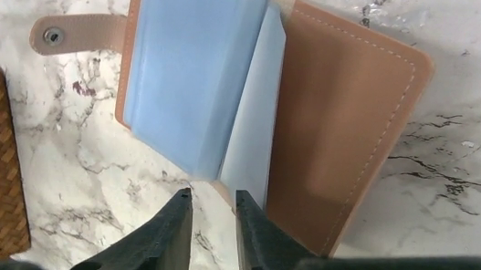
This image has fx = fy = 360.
Horizontally speaking, is the light blue credit card seen at (188, 57) right of the tool tip?
A: Yes
B: No
=> B
Horizontally speaking, is the snap strap seen at (69, 31) right of the tool tip?
A: Yes
B: No
=> B
Would the gripper still be short of the pale silver-grey leaf seen at (256, 129) after advancing 5 centimetres in the direction it points?
A: Yes
B: No
=> B
